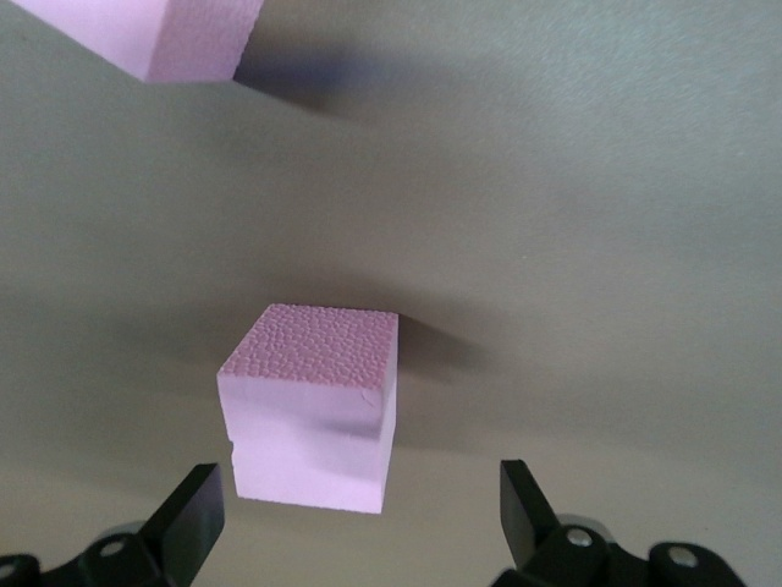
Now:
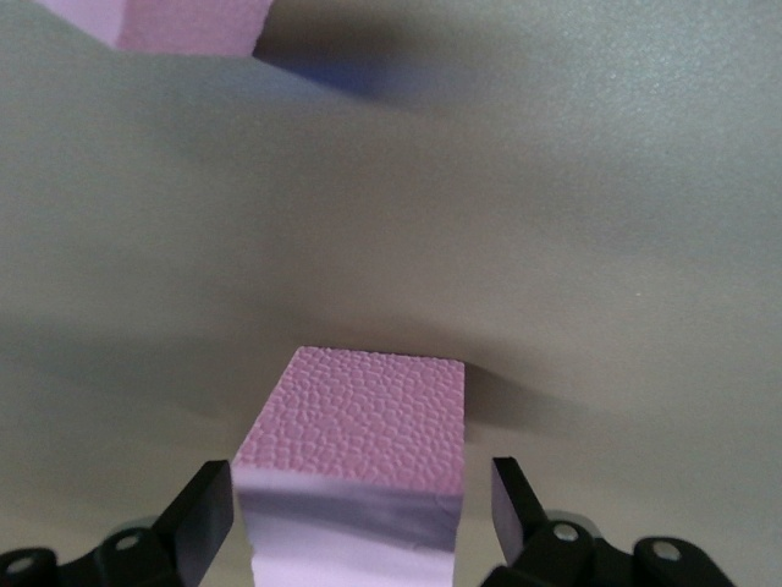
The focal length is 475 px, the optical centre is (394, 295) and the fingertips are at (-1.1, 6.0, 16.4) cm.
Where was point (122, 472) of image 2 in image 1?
[123, 420]
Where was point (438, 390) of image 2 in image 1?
[374, 331]
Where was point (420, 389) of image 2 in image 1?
[361, 330]
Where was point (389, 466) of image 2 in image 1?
[331, 374]
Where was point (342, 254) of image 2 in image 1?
[303, 229]
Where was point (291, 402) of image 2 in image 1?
[262, 338]
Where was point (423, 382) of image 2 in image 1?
[364, 326]
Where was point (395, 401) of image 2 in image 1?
[341, 337]
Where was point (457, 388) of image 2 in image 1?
[389, 329]
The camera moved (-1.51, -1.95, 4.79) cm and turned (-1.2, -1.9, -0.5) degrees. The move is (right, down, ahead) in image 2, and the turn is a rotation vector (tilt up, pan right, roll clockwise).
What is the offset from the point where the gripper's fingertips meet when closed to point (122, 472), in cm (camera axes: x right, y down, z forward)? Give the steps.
In image 1: (123, 420)
Lens distortion: small
Corrected for the turn = (123, 420) rotated by (1.2, 1.9, 0.5) degrees = (144, 405)
Parallax in y = 405 − 472 = -67 px
Pixels from centre = 405 − 295 = 110 px
Depth = (focal length × move down − pixels from centre × move ahead) / parallax = (475 × (-1.95) − 110 × 4.79) / (-67) = (-926.25 − 526.9) / (-67) = -1453.15 / (-67) = 21.7 cm
Right of the camera ≈ -12.6 cm
Down from the camera ≈ 8.2 cm
From the fingertips = (right, down, depth) − fingertips = (-12.6, 8.2, 21.7) − (-1.1, 6.0, 16.4) = (-11.5, 2.2, 5.3) cm
Between the fingers? no
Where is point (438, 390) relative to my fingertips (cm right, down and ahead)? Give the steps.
In image 1: (374, 331)
Lens distortion: small
Corrected for the turn = (374, 331) rotated by (1.2, 1.9, 0.5) degrees = (390, 321)
Parallax in y = 321 − 390 = -69 px
Pixels from centre = 321 − 295 = 26 px
Depth = (focal length × move down − pixels from centre × move ahead) / parallax = (475 × (-1.95) − 26 × 4.79) / (-69) = (-926.25 − 124.54) / (-69) = -1050.79 / (-69) = 15.2 cm
Right of the camera = (x − centre x) × depth / focal length = (438 − 394) × 15.2 / 475 = 1.4 cm
Down from the camera = (y − centre y) × depth / focal length = (390 − 295) × 15.2 / 475 = 3.0 cm
From the fingertips = (right, down, depth) − fingertips = (1.4, 3.0, 15.2) − (-1.1, 6.0, 16.4) = (2.5, -3.0, -1.2) cm
Between the fingers? no
